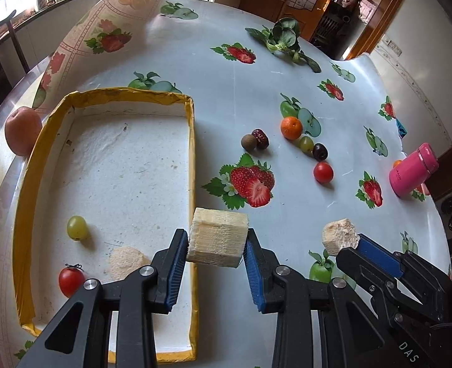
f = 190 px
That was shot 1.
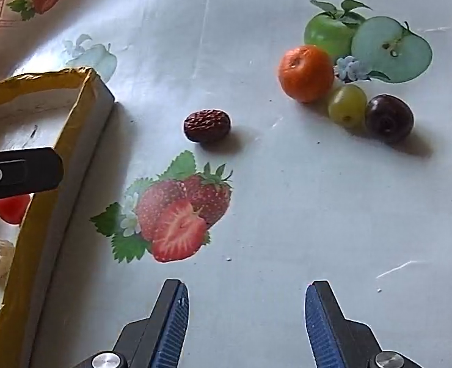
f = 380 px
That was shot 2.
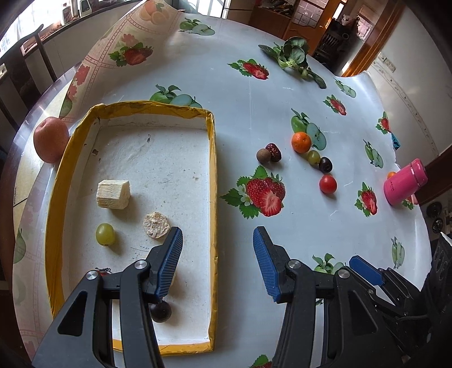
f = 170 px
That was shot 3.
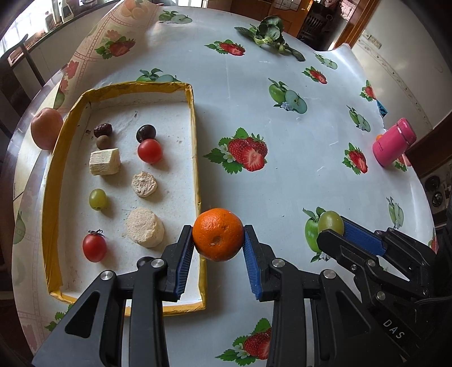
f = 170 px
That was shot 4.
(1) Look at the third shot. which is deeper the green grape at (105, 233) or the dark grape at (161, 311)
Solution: green grape
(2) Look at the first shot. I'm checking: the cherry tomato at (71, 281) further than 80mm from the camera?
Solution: yes
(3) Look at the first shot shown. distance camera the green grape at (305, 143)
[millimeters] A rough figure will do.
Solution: 275
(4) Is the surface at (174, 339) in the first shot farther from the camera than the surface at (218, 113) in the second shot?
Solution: no
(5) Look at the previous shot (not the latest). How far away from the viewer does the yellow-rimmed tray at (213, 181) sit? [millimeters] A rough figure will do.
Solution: 191
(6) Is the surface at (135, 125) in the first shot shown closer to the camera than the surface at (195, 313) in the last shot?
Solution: no
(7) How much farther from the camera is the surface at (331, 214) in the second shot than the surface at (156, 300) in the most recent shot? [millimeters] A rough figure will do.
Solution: 134
